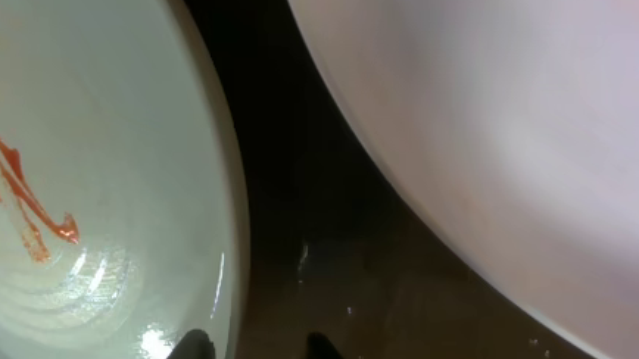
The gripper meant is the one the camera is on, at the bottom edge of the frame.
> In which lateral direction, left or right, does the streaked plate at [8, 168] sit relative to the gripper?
left
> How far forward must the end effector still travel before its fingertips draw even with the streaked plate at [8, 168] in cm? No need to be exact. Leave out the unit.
6
